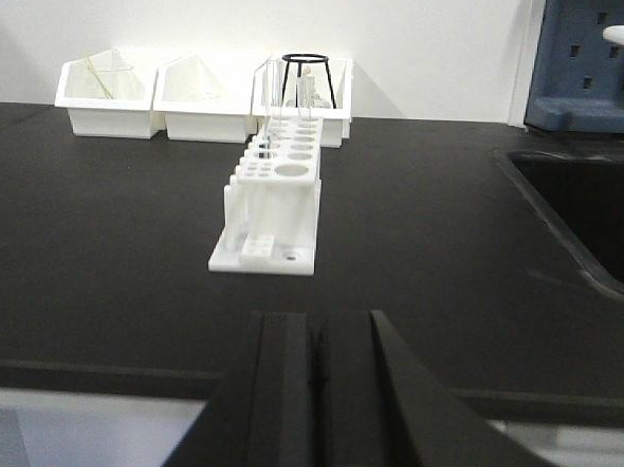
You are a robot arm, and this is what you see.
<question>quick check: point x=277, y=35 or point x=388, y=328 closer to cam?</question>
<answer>point x=388, y=328</answer>
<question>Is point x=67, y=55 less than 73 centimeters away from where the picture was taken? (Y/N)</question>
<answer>N</answer>
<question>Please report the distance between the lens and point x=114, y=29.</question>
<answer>around 99.2 centimeters</answer>
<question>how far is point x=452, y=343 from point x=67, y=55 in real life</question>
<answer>around 95.2 centimeters</answer>
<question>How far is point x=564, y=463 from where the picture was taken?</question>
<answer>around 40.7 centimeters</answer>
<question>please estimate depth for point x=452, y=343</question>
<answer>around 40.8 centimeters</answer>
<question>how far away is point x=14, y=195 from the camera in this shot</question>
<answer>around 63.8 centimeters</answer>
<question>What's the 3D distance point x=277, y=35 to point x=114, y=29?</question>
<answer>around 31.2 centimeters</answer>
